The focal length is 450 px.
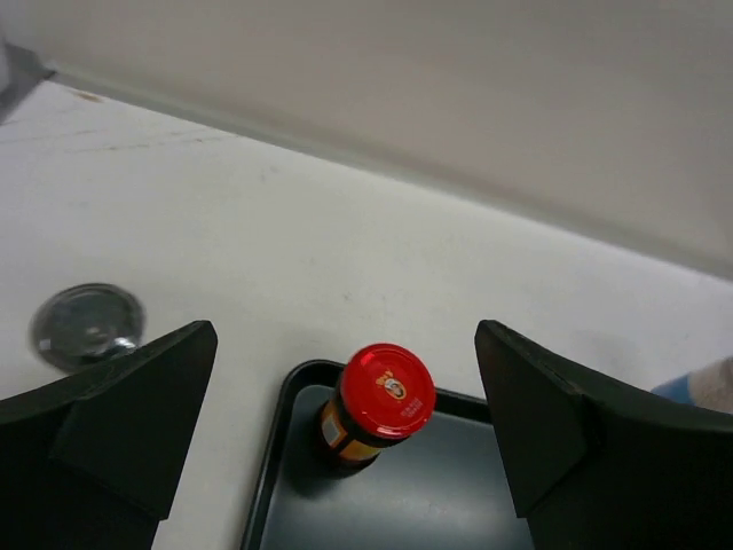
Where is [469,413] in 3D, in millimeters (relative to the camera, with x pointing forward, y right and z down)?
(452, 113, 134)

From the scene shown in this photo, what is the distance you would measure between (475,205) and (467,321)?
203mm

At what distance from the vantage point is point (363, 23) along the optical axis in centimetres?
48.7

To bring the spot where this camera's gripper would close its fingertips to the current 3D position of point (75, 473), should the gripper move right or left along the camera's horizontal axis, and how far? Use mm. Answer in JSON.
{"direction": "left", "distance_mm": 46}

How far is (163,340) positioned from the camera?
0.12 m

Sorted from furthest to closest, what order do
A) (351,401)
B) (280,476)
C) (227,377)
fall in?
(227,377), (280,476), (351,401)

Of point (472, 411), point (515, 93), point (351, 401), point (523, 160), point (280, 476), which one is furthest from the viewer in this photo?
point (523, 160)

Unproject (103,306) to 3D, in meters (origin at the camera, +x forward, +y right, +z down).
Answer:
(0.283, -0.162, 0.016)

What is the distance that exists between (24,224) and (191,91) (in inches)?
10.57

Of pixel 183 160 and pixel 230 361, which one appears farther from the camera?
pixel 183 160

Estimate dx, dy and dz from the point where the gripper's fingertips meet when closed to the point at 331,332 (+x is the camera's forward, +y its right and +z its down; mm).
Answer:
(320, -23, 37)

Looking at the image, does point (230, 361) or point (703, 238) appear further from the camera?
point (703, 238)

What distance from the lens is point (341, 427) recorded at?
32.3 centimetres

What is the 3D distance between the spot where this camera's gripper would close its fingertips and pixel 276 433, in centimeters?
26.3

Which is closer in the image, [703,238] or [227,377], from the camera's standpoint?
[227,377]

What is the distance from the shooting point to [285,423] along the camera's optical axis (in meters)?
0.40

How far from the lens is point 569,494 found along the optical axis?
8.5 centimetres

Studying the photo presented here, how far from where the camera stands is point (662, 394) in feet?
1.55

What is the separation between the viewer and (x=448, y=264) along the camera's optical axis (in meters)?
0.57

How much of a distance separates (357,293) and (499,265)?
0.21m

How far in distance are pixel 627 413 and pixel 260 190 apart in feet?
1.71

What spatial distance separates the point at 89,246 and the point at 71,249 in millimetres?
16

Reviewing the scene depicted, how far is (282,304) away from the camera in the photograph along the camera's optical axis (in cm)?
47.1

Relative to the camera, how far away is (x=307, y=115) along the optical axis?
1.950ft

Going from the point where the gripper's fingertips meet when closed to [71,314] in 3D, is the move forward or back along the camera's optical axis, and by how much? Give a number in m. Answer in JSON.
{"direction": "forward", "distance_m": 0.124}

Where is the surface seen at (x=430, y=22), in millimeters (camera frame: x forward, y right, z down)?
(478, 78, -279)

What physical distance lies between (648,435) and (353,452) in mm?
304
